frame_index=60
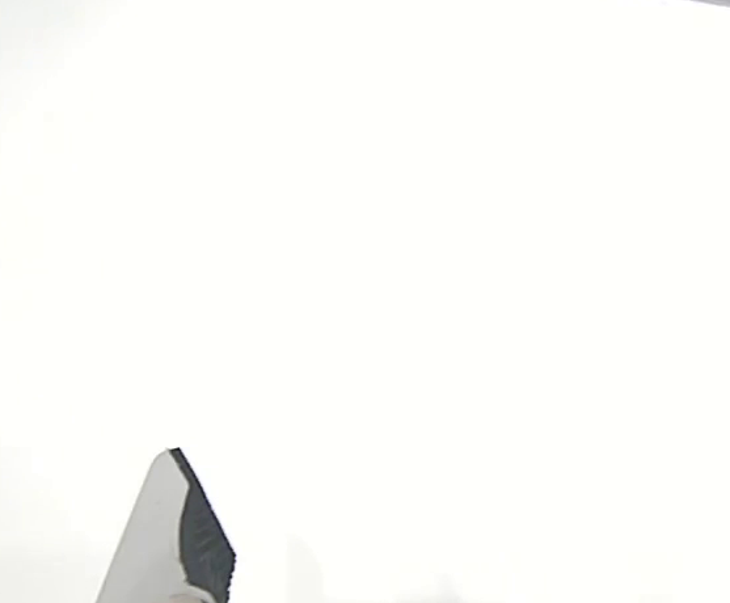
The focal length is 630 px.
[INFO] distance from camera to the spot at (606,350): 10 inches
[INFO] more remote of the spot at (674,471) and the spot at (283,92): the spot at (283,92)
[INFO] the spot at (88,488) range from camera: 9 inches
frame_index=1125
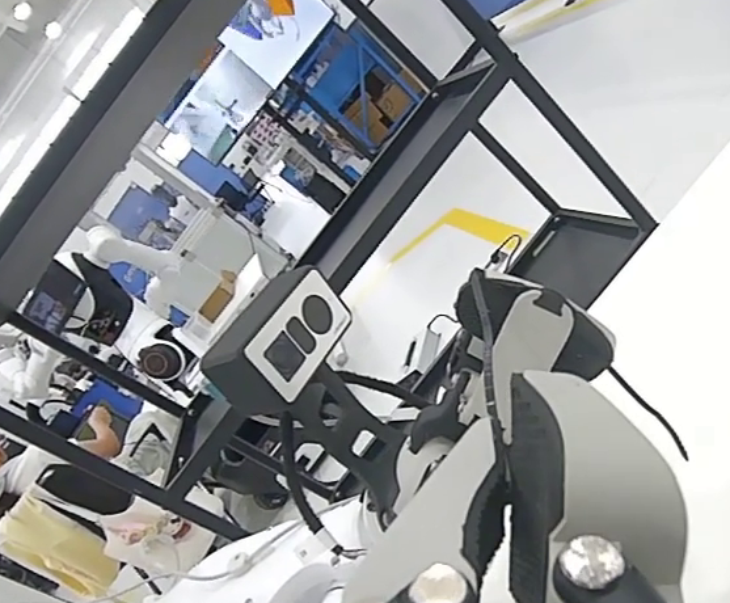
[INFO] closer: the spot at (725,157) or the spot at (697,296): the spot at (697,296)
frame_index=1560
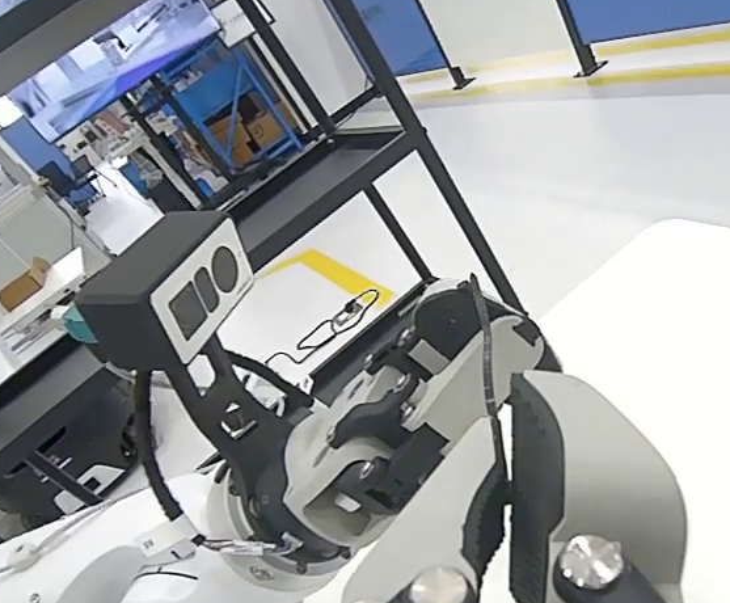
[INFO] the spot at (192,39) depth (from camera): 144 inches
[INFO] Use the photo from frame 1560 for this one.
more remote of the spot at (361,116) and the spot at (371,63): the spot at (361,116)
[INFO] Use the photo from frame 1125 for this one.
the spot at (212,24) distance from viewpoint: 42 inches
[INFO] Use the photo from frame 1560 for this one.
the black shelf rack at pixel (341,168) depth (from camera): 40 inches
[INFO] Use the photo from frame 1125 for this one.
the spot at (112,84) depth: 34 inches
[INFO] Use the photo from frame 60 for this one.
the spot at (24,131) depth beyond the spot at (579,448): 6 inches
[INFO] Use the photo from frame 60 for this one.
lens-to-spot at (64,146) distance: 14 inches
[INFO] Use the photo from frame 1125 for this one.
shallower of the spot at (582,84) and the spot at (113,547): the spot at (113,547)
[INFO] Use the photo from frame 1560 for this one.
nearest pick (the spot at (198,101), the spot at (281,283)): the spot at (281,283)
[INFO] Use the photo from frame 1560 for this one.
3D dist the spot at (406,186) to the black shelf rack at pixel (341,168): 97 inches
